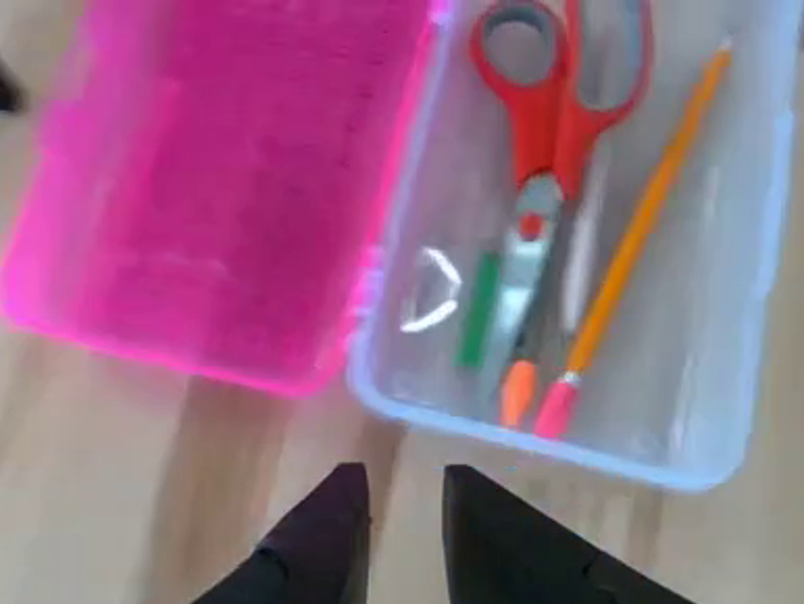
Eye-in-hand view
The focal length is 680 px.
- Which edge of the photo, left or right, is the red-handled scissors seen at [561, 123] farther from? Answer in JSON.
- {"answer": "left"}
- A card covers exactly one half of the image, left or right. Which half must it be if the red-handled scissors is hidden? Answer in JSON.
- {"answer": "right"}
